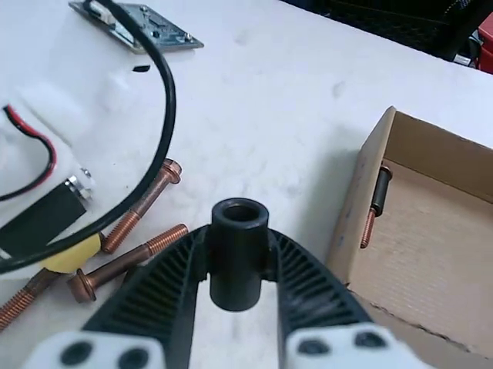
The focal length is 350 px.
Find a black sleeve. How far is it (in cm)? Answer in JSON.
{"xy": [239, 265], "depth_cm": 12.1}
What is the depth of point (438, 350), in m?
0.20
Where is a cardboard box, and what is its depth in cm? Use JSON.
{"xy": [347, 219], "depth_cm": 24.0}
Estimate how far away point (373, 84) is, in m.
0.36
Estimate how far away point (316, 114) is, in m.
0.33
